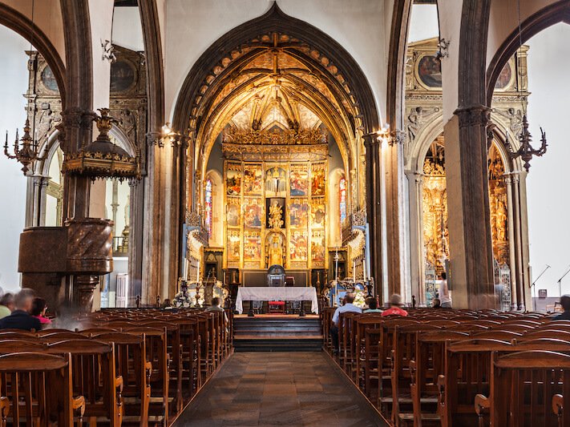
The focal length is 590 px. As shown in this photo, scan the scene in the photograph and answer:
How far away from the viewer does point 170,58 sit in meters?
17.7

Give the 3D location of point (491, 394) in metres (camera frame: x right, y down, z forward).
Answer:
(1.03, 0.90, 2.98)

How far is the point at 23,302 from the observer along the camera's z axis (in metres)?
5.28

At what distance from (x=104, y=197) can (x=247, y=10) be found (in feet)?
29.9

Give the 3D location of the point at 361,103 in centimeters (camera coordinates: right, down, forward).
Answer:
(229, -331, 1796)

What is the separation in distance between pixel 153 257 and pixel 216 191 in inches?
445

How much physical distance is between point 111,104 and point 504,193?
12.3 m

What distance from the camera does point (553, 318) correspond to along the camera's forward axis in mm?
6499

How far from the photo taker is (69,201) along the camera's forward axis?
9657 mm

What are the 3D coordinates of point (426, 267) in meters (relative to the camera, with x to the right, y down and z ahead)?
(4.47, 1.69, 18.82)

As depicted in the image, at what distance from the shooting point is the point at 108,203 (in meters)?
22.7

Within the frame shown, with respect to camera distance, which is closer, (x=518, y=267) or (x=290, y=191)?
(x=518, y=267)

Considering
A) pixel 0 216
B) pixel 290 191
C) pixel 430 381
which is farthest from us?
pixel 290 191

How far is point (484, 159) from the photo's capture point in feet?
33.4

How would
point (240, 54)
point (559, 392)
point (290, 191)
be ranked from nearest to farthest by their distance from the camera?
point (559, 392)
point (240, 54)
point (290, 191)

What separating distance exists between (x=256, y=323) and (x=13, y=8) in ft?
29.0

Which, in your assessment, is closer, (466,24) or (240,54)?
(466,24)

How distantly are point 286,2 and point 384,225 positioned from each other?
724cm

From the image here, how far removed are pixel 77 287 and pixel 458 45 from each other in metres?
7.49

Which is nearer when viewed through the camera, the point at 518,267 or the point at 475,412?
the point at 475,412

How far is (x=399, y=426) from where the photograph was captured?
4.96m

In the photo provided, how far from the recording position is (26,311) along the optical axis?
530cm

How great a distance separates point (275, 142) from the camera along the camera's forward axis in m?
28.2
